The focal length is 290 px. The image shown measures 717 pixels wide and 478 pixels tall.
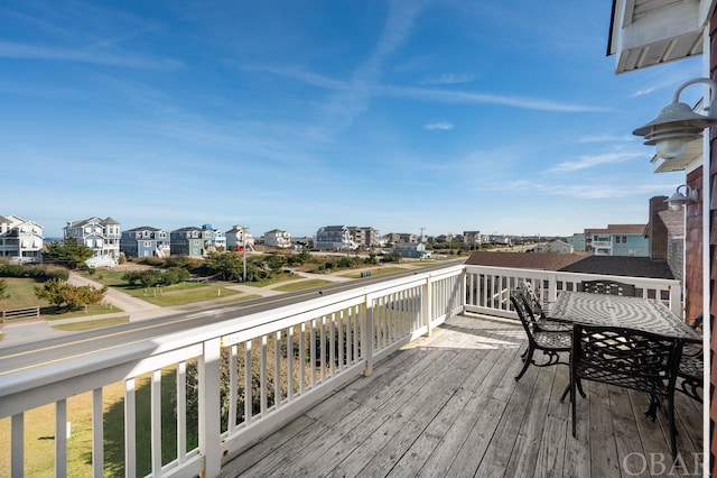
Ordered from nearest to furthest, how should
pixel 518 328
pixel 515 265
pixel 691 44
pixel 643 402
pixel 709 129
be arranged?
pixel 709 129 < pixel 691 44 < pixel 643 402 < pixel 518 328 < pixel 515 265

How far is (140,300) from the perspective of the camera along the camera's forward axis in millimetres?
19172

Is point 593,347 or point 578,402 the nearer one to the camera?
point 593,347

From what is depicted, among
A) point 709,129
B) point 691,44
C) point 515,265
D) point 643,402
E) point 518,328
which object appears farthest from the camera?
point 515,265

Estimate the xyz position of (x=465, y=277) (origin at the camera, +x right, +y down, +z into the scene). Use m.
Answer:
(1.89, 0.68, 5.07)

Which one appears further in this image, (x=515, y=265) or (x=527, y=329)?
(x=515, y=265)

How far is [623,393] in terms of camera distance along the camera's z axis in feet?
8.35

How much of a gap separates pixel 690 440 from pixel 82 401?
7.49 meters

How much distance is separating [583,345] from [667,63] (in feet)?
7.67

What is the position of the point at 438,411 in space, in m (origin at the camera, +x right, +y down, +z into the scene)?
(0.64, 1.38, 2.30)

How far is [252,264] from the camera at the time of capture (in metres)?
29.1

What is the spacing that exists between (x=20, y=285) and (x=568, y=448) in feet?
82.0

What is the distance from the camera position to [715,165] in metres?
1.37

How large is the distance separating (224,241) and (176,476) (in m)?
52.8

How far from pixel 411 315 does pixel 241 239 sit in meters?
46.8

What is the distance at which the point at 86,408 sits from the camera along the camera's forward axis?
15.7 ft

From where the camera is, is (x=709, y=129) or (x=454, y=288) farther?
(x=454, y=288)

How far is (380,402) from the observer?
7.93 ft

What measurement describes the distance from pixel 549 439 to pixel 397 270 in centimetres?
2921

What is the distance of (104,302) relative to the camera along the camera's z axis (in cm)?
1716

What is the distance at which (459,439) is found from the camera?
1969mm

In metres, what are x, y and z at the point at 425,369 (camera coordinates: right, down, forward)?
(0.70, 1.38, 3.03)

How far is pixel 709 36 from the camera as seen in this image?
4.97 ft
